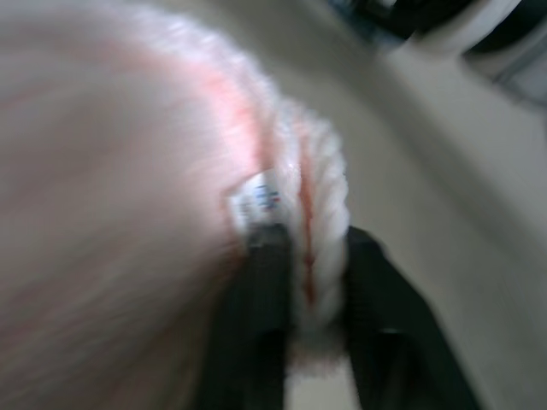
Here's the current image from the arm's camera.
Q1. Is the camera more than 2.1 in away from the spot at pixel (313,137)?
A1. Yes

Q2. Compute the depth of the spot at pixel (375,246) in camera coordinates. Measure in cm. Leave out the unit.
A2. 8

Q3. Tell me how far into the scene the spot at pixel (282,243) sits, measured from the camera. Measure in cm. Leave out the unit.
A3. 8

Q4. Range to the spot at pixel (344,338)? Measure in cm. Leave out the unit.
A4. 7

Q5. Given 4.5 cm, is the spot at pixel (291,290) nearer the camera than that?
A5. No

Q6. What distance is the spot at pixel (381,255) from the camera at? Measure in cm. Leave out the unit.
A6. 7

